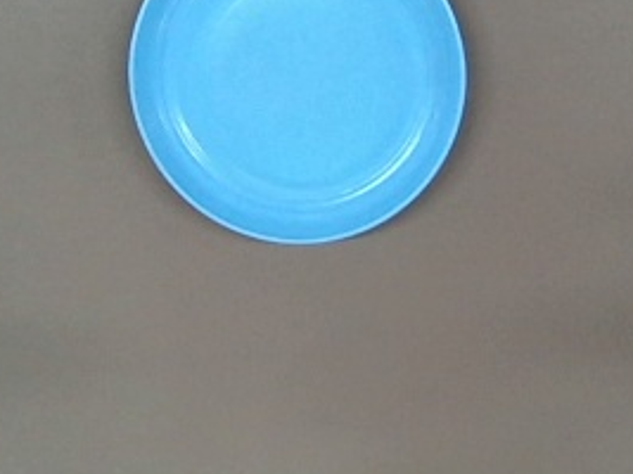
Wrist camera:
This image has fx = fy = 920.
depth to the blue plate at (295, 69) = 55.3 cm.
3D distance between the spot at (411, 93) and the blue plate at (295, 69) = 7.2 cm.
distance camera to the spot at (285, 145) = 56.7 cm.
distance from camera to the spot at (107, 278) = 60.9 cm.
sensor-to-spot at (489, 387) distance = 61.2 cm.
